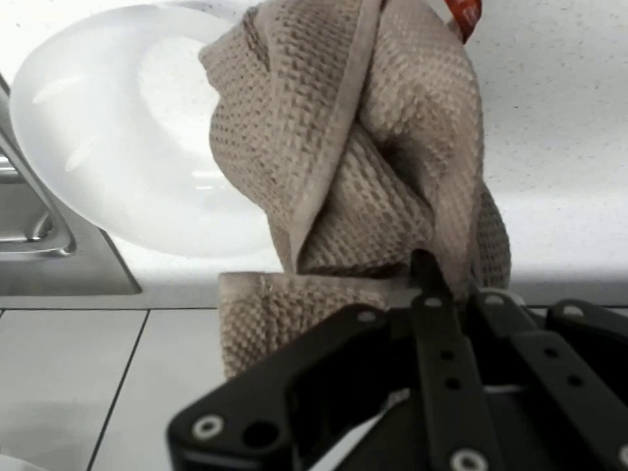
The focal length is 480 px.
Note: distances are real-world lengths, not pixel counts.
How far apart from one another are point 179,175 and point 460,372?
1.263 ft

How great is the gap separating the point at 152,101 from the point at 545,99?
31.3 centimetres

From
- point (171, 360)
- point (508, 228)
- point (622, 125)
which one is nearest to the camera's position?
point (622, 125)

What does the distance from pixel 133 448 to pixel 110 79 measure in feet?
1.243

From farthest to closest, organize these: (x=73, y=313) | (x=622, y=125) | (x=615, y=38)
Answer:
(x=73, y=313)
(x=622, y=125)
(x=615, y=38)

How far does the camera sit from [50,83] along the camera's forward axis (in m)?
0.325

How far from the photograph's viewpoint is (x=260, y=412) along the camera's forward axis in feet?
0.291

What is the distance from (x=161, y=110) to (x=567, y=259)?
0.428m

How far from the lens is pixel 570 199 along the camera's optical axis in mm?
432

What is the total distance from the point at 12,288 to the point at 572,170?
0.661 meters

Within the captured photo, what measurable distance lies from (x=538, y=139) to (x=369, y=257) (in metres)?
0.301

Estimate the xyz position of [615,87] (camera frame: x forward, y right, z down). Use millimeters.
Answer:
(344, 228, -112)

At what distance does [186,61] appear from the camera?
368 mm

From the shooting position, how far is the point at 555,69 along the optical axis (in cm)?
33.9

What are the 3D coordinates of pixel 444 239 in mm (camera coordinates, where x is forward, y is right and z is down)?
(144, 40, 1)

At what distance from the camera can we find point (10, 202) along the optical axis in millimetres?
613

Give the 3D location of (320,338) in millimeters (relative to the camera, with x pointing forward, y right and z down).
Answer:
(110, 2, 24)

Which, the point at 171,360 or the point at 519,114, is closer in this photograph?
the point at 519,114

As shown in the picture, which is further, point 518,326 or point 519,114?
point 519,114

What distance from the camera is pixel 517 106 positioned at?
0.366 m

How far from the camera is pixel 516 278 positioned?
526 mm

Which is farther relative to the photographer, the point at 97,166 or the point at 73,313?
the point at 73,313

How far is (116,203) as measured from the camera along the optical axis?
0.414 meters
